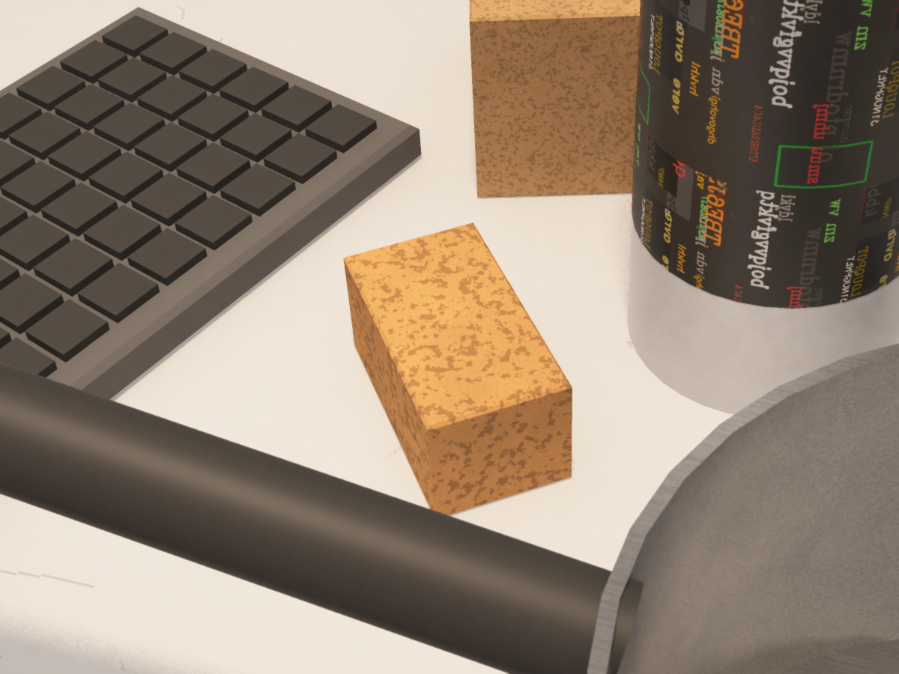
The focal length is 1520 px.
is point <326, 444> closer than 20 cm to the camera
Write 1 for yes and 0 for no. 0
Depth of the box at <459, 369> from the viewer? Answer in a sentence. The image puts the box at <459, 369> at a depth of 37.3 cm.
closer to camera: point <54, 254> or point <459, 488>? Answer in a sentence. Looking at point <54, 254> and point <459, 488>, what sits nearer the lens is point <459, 488>.
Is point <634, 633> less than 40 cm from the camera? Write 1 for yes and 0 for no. 1
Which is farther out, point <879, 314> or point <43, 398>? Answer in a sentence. Comparing point <879, 314> with point <43, 398>, the object at greater depth is point <879, 314>.
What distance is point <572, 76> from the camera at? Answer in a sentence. The estimated depth of point <572, 76> from the camera is 44.4 cm.
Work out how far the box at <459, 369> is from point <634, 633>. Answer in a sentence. Going straight from the box at <459, 369> to point <634, 633> covers 11.9 cm.
